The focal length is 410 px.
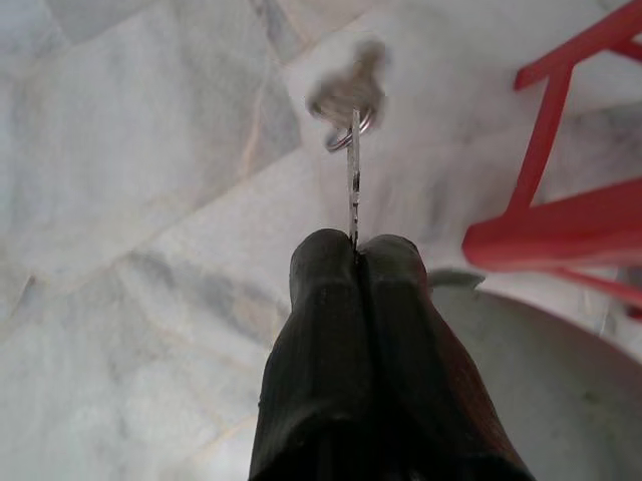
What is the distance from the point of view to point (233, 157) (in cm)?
63.6

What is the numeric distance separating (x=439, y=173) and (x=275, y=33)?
347 mm

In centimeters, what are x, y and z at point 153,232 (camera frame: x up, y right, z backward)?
(1.5, -27.7, -63.2)

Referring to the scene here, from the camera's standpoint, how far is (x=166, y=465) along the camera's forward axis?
625mm

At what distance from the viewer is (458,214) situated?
2.088ft

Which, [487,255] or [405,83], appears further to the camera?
[405,83]

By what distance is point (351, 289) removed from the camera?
7.3cm

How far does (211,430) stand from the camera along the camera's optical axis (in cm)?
62.3

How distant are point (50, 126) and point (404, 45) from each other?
583 mm

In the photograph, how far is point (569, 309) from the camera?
63.4cm

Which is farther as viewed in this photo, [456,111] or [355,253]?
[456,111]

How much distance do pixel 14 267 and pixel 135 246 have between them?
196mm

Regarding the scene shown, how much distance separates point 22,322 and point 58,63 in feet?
1.368

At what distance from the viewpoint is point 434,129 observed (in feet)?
2.101

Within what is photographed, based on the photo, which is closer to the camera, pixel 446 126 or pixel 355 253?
pixel 355 253

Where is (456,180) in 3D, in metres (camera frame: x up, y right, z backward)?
(0.097, 0.201, -0.638)

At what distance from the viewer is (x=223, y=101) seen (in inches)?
25.14

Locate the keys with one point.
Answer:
(350, 100)
